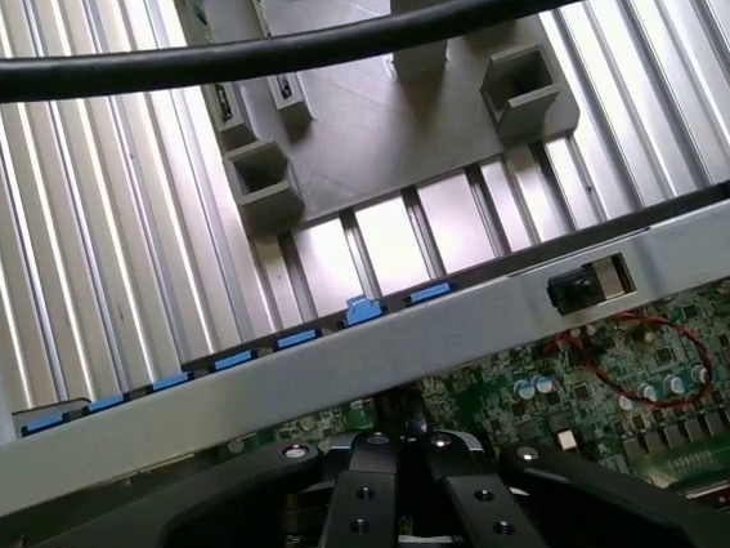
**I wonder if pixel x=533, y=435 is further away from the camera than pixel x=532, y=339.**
Yes

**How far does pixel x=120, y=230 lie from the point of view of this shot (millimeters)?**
312

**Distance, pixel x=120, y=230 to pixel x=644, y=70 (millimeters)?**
332

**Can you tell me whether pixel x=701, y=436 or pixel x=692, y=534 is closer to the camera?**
pixel x=692, y=534

